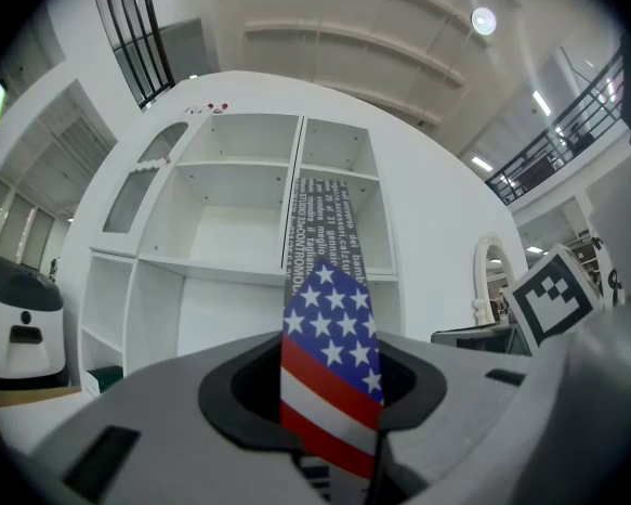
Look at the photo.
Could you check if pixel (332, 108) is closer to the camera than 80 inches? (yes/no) yes
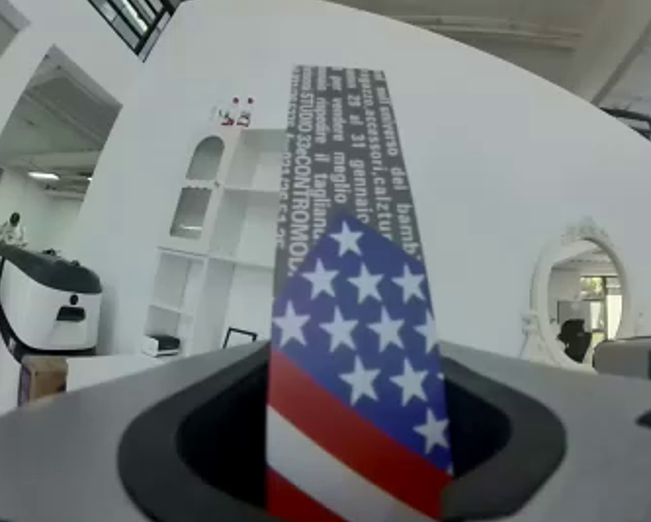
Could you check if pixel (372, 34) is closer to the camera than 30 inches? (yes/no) no
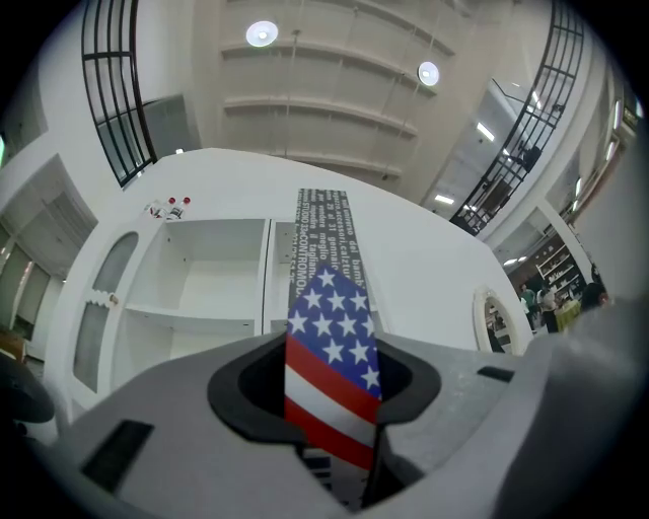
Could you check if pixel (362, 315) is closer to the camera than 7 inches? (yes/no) yes
